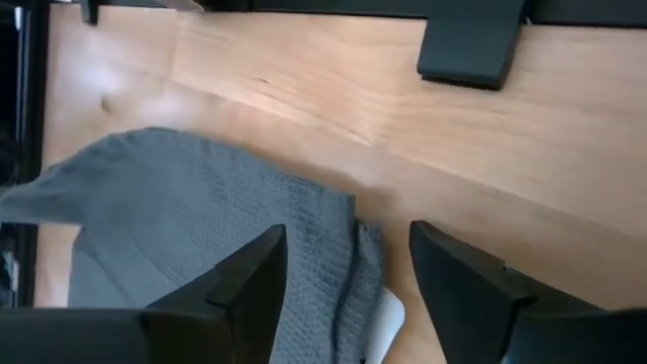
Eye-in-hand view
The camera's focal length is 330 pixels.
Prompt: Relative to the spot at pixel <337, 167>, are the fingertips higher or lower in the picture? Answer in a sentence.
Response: In the picture, the fingertips appear lower than the spot at pixel <337, 167>.

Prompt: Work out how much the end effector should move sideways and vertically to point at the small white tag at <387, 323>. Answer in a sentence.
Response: To center the small white tag at <387, 323> on the tool axis, the gripper moves 0.4 inches right and 0.9 inches down.

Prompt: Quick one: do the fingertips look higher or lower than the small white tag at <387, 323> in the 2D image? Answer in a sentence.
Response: In the 2D image, the fingertips appear higher than the small white tag at <387, 323>.

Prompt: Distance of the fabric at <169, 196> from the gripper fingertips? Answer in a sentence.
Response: Measured from the fingertips, the fabric at <169, 196> is 6.0 inches away.

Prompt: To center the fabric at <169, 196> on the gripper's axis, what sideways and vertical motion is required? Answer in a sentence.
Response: Aligning the claw with the fabric at <169, 196> in the gripper's own frame takes 4.4 inches left and 0.9 inches down.

